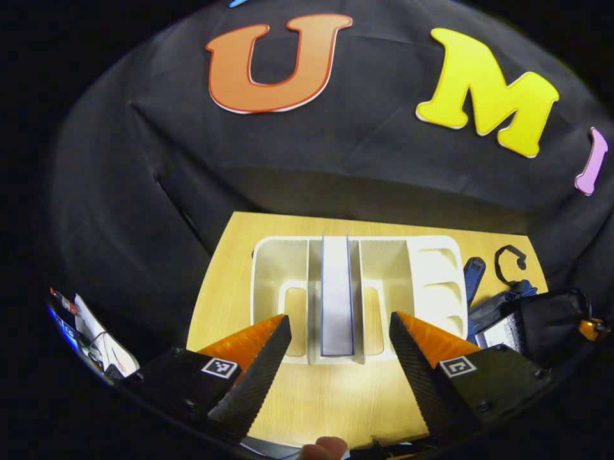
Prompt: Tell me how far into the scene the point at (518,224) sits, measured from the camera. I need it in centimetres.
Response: 40.7 cm, roughly.

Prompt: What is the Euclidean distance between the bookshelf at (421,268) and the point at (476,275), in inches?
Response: About 12.3 in.

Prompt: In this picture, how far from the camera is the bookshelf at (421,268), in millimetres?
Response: The depth is 271 mm.

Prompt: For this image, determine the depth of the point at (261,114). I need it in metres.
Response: Around 0.335 m.

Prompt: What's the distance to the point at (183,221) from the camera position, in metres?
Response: Maybe 0.653 m.

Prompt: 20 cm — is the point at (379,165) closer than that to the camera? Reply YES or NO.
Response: NO

